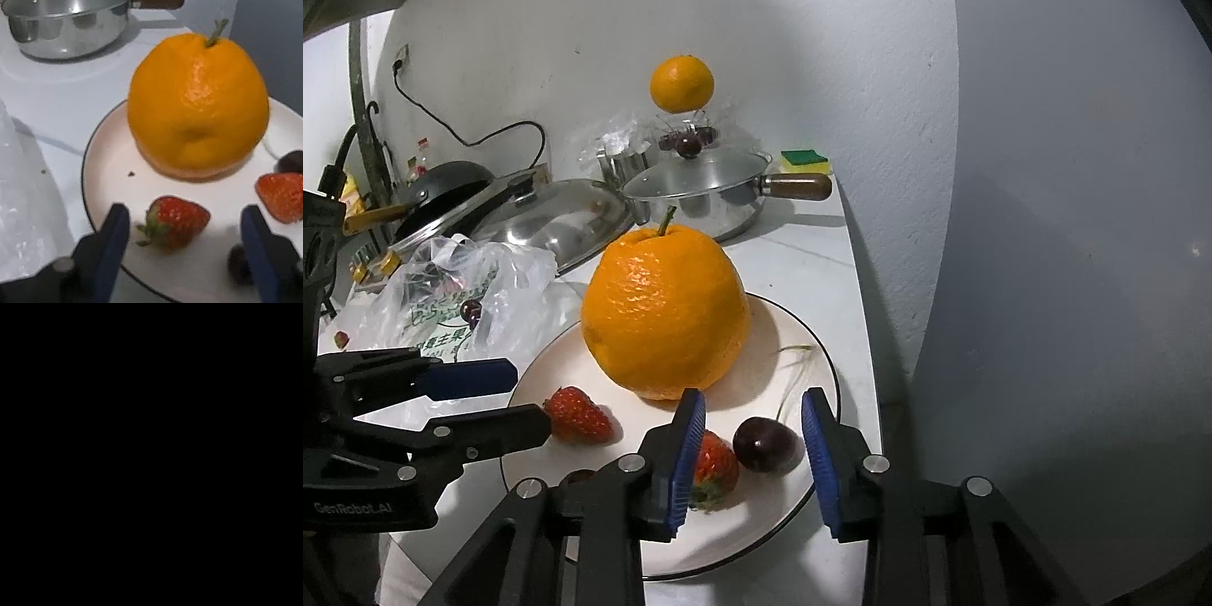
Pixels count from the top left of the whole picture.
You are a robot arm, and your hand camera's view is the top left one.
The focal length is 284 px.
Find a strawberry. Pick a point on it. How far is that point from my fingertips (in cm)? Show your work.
Where the fingertips would meet: at (182, 215), depth: about 13.1 cm
Strawberry: at (178, 219), depth: about 14.6 cm
Ahead = object depth - fingertip depth = 14.6 - 13.1 = 1.5 cm
Right of the fingertips: about -0.2 cm
Down from the fingertips: about 0.7 cm
Distance = sqrt(ahead^2 + right^2 + down^2) = sqrt(1.5^2 + (-0.2)^2 + 0.7^2) = 1.7 cm
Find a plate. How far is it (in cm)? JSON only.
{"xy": [111, 166], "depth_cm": 19.2}
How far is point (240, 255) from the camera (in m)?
0.14
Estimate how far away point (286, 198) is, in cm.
17.0
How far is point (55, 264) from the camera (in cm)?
7.5
